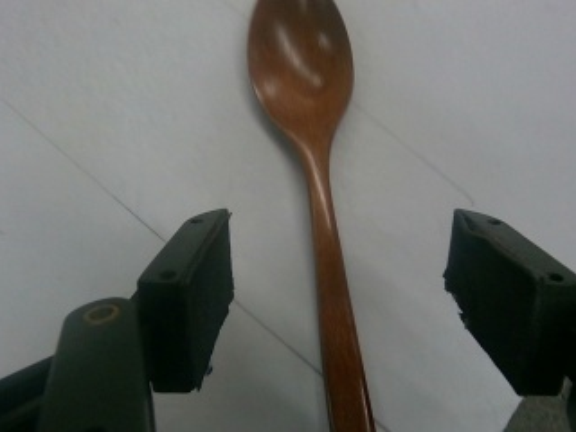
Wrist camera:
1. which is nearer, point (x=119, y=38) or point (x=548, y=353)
Point (x=548, y=353)
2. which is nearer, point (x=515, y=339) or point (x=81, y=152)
Point (x=515, y=339)
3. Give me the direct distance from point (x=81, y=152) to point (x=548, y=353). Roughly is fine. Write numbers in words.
Seventeen centimetres
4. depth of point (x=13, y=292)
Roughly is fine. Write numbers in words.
Fifteen centimetres
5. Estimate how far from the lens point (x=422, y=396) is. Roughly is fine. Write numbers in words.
Fifteen centimetres
